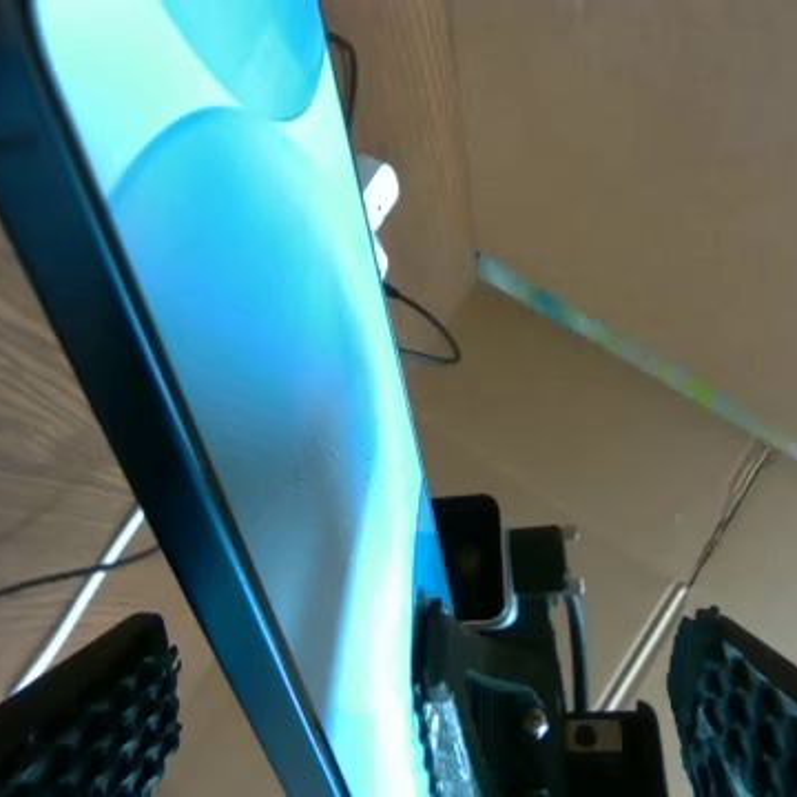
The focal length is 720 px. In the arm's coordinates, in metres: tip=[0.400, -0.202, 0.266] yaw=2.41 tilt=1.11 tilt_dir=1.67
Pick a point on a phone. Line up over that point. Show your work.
Phone: pixel (147, 109)
Going straight down, the gripper lands at: (358, 621)
Error right in the picture: about 0.016 m, ignoring height (the point only appears left of the landing spot because of the viewpoint)
Error up in the picture: about 0.060 m
Picture right, in the arm's axes = (cos(yaw), sin(yaw)) = (cos(2.41), sin(2.41)) = (-0.744, 0.668)
Picture up, in the arm's axes = (-sin(yaw), cos(yaw)) = (-0.668, -0.744)
Move = error right * picture right + error up * picture up = 0.016 * (-0.744, 0.668) + 0.060 * (-0.668, -0.744) = (-0.052, -0.034) m
Target = tip + move = (0.400, -0.202) + (-0.052, -0.034) = (0.348, -0.236) m
Distance to move = sqrt((-0.052)^2 + (-0.034)^2) = 0.062 m
Lined up before the move (within 0.02 m)? 0.062 >= 0.02, so no
